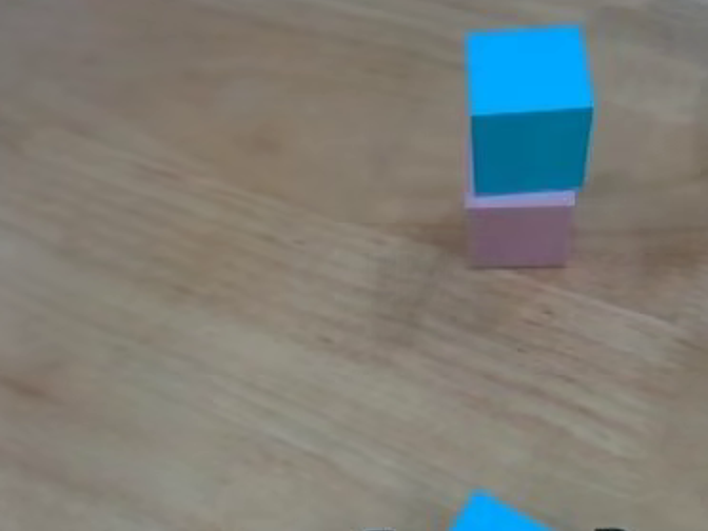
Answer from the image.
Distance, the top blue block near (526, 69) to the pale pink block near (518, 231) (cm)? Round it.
5 cm or so.
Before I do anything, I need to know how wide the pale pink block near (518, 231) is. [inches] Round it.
That'd be about 1 in.
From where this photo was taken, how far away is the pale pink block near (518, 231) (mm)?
Roughly 213 mm from the viewpoint.
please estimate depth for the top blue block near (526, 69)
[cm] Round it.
Approximately 19 cm.
